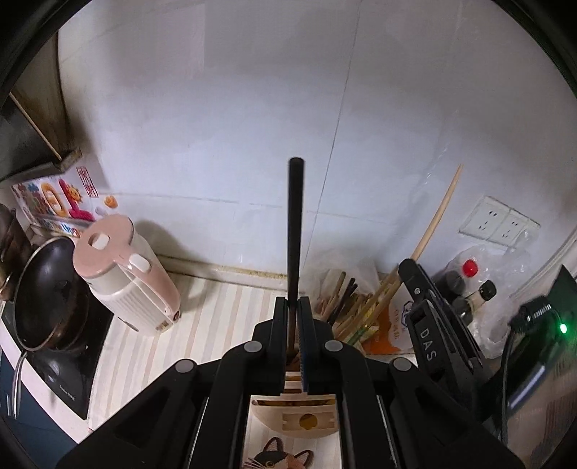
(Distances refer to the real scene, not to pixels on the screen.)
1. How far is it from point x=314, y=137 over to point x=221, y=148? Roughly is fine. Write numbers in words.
thirteen centimetres
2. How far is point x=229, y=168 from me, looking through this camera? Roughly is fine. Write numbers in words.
thirty-one centimetres
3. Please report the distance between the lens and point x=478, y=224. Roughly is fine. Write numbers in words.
thirty-four centimetres
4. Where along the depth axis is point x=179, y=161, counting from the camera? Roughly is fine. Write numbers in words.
thirty centimetres
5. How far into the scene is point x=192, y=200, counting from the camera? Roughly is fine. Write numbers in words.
thirty-six centimetres
